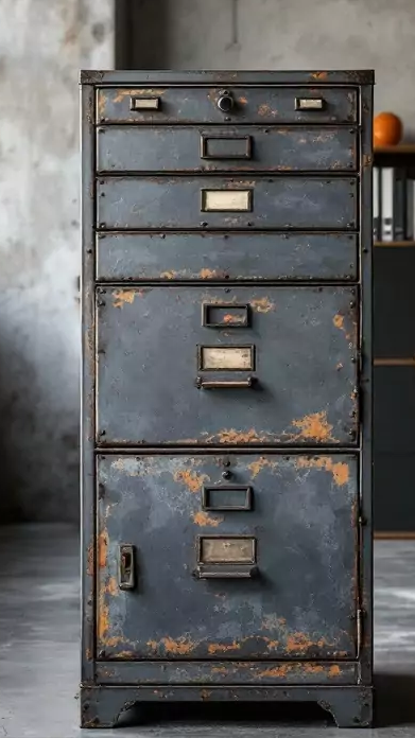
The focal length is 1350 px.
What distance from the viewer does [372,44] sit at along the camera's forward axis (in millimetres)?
6310

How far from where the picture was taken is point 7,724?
3172 millimetres

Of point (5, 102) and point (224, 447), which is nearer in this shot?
point (224, 447)

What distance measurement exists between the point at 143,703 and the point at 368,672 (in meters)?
0.59

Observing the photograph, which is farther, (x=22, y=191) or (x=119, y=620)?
(x=22, y=191)

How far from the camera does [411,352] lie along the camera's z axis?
5952 millimetres

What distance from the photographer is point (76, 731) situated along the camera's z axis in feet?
10.2

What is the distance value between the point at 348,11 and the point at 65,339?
2049 millimetres

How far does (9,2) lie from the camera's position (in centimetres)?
601

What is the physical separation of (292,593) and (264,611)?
8cm

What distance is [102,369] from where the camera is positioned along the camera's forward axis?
3125 millimetres

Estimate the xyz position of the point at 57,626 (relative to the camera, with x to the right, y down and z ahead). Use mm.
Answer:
(-460, 792, 4168)

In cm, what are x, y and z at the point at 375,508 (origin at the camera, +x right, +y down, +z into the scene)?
(74, 61, 592)

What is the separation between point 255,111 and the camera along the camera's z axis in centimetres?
307

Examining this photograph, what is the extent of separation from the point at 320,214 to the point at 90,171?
0.54m

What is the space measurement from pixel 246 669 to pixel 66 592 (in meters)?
1.69

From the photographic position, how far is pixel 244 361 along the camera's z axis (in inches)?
122

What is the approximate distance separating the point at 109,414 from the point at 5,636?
1203 millimetres

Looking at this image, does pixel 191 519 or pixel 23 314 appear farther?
pixel 23 314

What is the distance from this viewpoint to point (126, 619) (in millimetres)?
3120

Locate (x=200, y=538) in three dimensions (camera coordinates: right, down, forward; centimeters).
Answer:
(-2, 39, 312)
